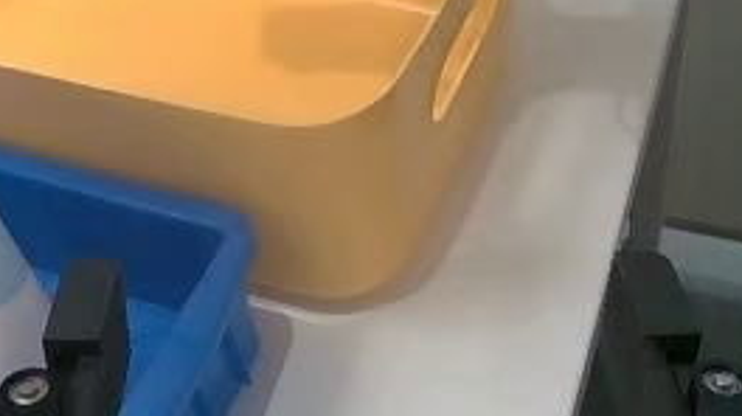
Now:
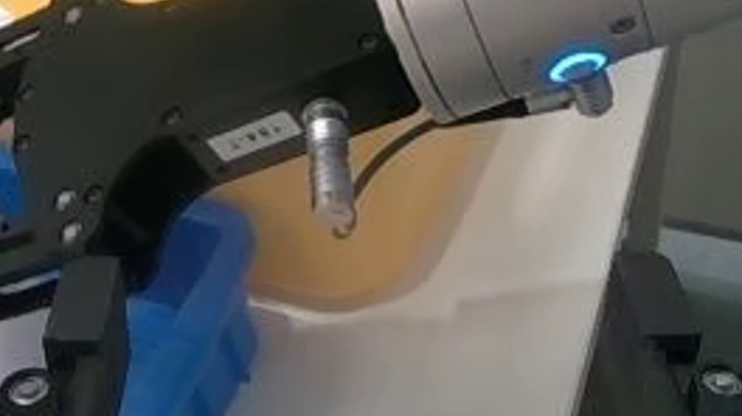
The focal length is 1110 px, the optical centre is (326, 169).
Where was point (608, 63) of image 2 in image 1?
moved
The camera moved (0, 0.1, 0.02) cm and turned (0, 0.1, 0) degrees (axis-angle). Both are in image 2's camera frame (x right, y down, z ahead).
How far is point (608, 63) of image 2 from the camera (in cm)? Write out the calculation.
Same point in image 1: it moved, so can't triangulate
Depth by eye ≈ 22.6 cm
